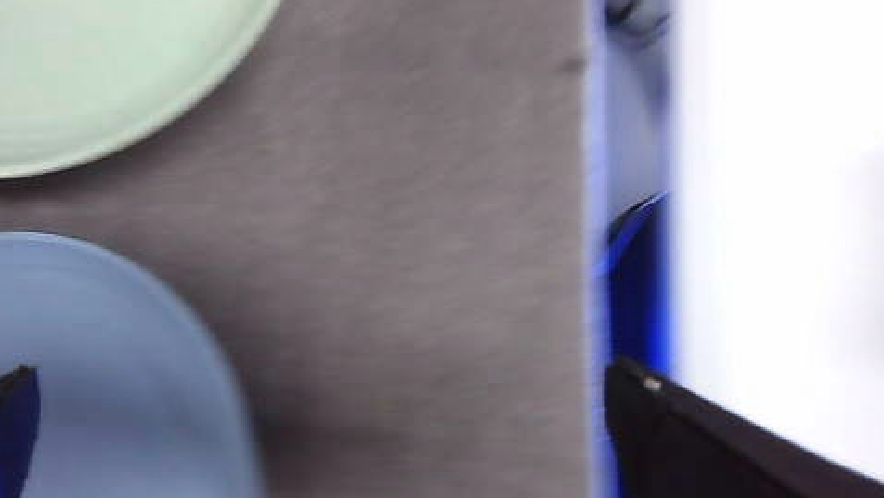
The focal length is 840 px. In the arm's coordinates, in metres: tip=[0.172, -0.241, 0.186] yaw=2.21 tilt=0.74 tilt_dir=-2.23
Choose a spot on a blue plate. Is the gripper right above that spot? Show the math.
Blue plate: pixel (116, 406)
Going straight down, the gripper lands at: (447, 463)
Offset right in the picture ≈ -0.121 m
Offset up in the picture ≈ 0.023 m
Picture right, in the arm's axes = (cos(yaw), sin(yaw)) = (cos(2.21), sin(2.21)) = (-0.597, 0.803)
Picture up, in the arm's axes = (-sin(yaw), cos(yaw)) = (-0.803, -0.597)
Move = offset right · picture right + offset up · picture up = -0.121 · (-0.597, 0.803) + 0.023 · (-0.803, -0.597) = (0.054, -0.111) m
New position = tip + move = (0.172, -0.241) + (0.054, -0.111) = (0.226, -0.352) m
Length of the move = √(0.054² + (-0.111)²) = 0.123 m
Lined up (within 0.02 m)? 0.123 ≥ 0.02, so no
